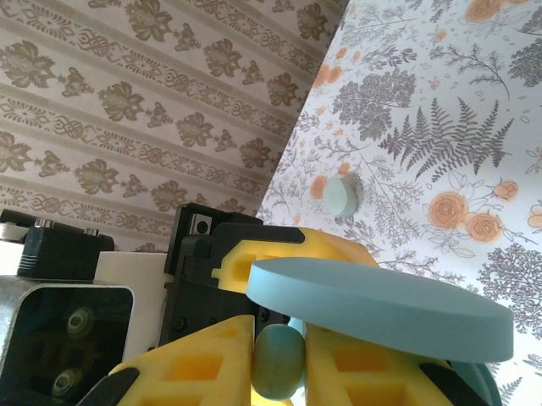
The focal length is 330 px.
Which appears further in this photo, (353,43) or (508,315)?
(353,43)

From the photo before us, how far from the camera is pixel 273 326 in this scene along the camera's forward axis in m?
0.088

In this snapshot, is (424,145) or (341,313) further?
(424,145)

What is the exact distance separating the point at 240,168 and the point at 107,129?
0.263 metres

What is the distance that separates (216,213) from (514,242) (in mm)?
275

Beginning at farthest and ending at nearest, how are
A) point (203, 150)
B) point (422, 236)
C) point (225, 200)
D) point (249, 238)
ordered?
point (225, 200) > point (203, 150) > point (422, 236) > point (249, 238)

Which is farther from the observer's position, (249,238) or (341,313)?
(249,238)

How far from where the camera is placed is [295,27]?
64.1 centimetres

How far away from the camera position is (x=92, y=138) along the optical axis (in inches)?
22.17

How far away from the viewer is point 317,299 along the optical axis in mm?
64

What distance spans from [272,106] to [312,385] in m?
0.660

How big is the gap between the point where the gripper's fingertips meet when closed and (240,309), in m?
0.065

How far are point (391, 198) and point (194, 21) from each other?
0.444m

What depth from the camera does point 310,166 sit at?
22.16 inches

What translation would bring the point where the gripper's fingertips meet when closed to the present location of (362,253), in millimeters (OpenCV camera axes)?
(31, -17, 28)

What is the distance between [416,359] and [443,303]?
1.3 cm

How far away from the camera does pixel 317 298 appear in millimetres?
64

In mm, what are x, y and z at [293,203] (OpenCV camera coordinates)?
(35, 1, 577)

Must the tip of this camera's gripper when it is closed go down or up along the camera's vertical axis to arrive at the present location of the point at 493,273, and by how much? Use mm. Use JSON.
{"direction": "down", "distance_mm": 29}

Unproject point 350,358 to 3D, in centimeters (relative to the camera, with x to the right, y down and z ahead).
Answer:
(1.7, 3.4, 7.1)

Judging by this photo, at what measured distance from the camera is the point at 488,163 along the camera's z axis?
0.325 metres

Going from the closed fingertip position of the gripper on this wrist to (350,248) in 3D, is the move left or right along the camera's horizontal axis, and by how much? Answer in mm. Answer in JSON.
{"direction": "right", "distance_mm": 26}

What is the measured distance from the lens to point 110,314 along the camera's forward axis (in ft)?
0.369

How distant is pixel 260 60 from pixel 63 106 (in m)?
0.353

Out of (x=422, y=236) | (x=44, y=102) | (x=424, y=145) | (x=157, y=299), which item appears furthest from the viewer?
(x=44, y=102)

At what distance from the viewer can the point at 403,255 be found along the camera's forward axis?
377mm

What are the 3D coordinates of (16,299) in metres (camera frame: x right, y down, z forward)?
(-0.069, 0.026, 0.088)
